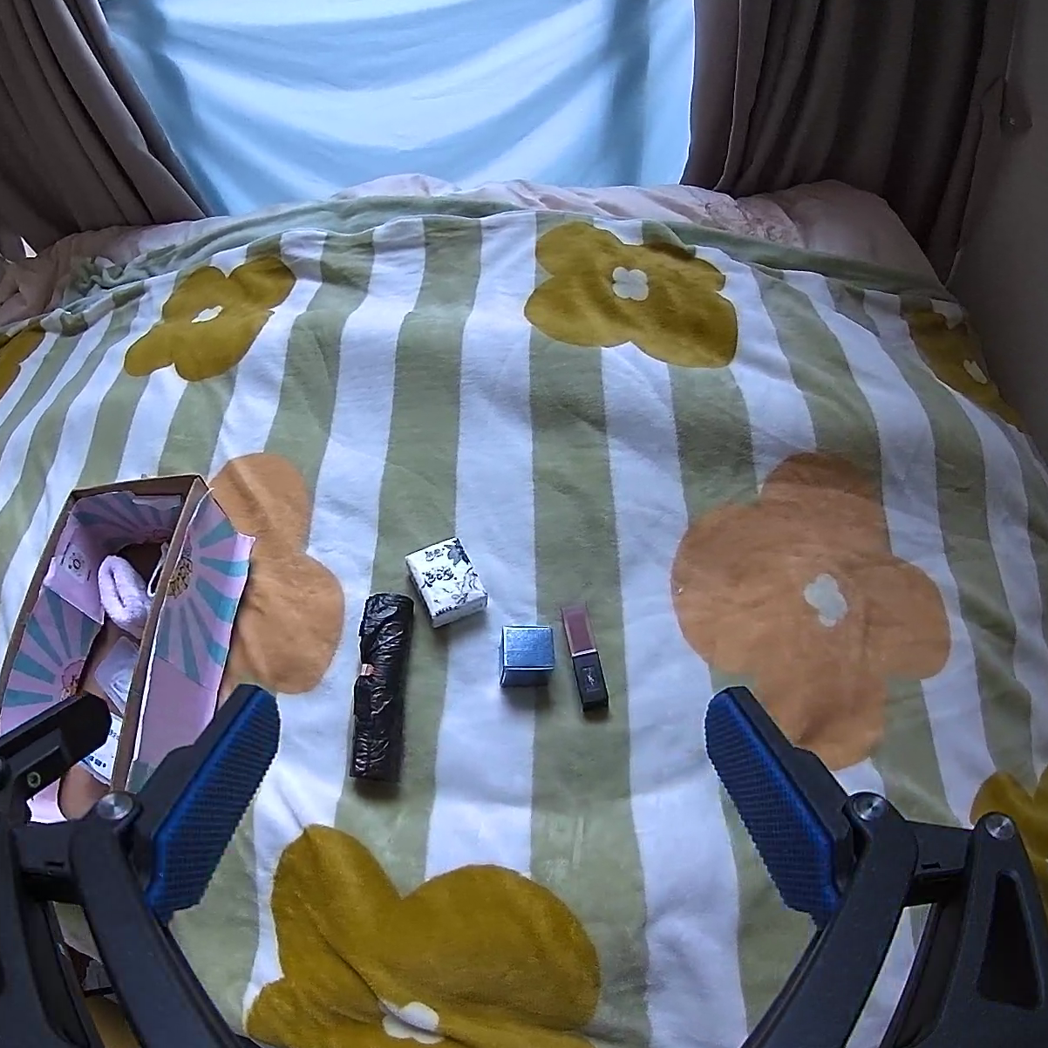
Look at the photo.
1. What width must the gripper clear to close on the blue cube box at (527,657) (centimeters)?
Maybe 3.9 centimeters.
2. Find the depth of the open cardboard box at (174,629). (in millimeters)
Roughly 341 millimeters.
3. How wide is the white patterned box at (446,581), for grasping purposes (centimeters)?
I'd put it at 4.9 centimeters.
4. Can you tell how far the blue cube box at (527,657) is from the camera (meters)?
Looks like 0.370 meters.
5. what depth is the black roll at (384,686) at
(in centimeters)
About 37.6 centimeters.
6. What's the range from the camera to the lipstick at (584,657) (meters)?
Approximately 0.382 meters.
